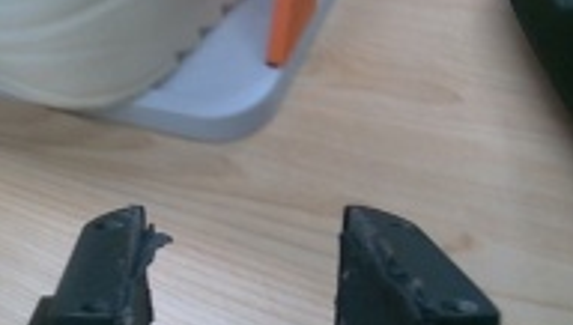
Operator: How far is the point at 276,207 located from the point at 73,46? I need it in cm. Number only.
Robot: 8.7
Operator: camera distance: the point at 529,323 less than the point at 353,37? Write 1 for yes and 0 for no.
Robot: 1
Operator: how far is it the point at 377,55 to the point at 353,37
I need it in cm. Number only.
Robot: 1.5
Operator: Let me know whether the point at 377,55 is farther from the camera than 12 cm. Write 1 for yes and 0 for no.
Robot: 1
